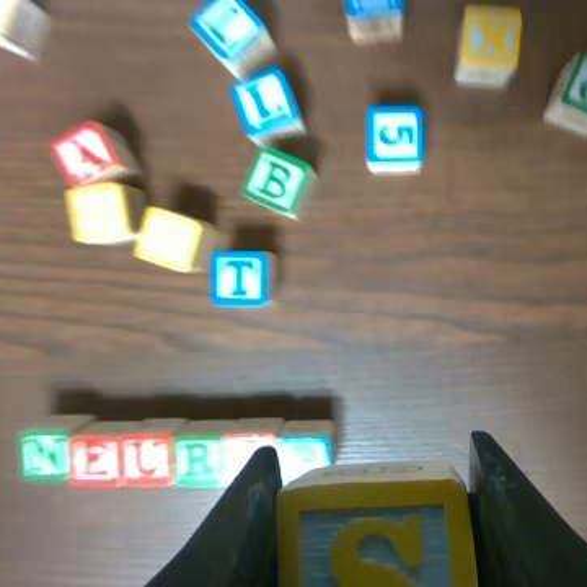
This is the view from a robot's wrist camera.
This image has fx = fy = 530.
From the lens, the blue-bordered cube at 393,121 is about 28.6 centimetres away.
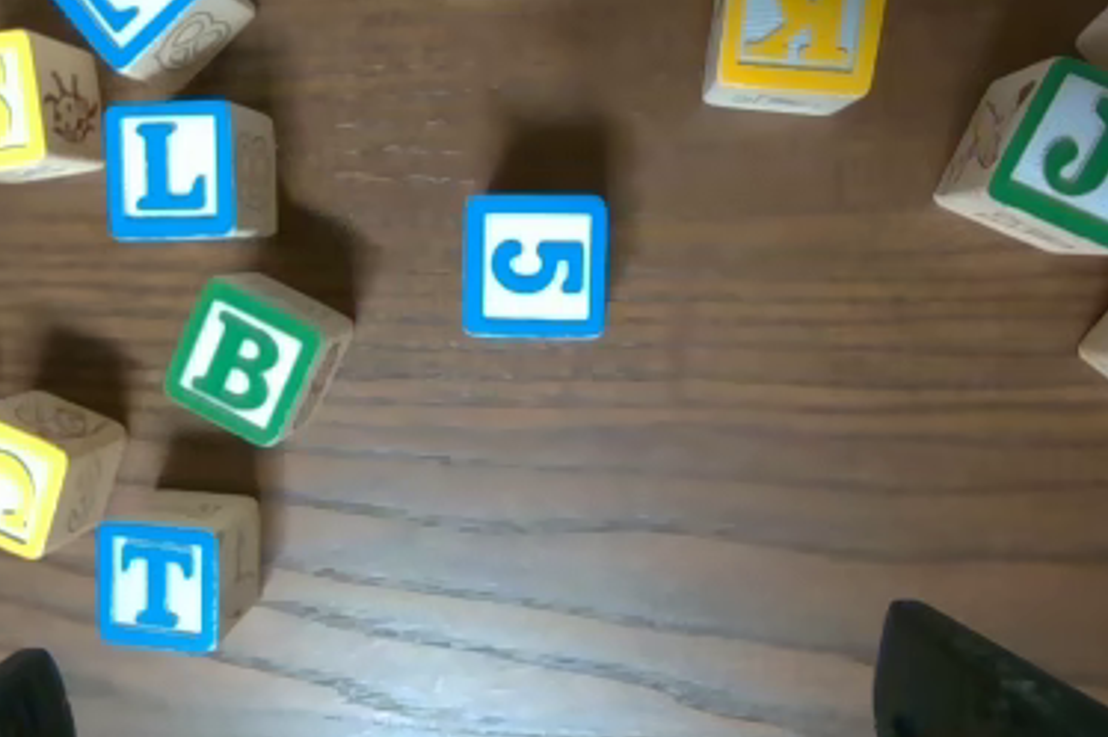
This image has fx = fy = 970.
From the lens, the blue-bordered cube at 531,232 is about 20.3 centimetres away.
